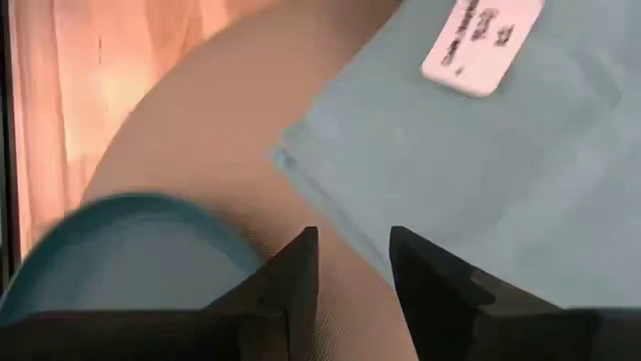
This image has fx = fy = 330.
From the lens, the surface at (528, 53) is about 149 mm away.
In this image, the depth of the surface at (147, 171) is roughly 211 mm.
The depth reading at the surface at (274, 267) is 74 mm.
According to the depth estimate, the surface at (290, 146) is 180 mm from the camera.
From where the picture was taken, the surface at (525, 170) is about 142 mm away.
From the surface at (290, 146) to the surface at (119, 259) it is 123 mm.
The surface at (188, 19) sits 219 mm from the camera.
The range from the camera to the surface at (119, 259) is 192 mm.
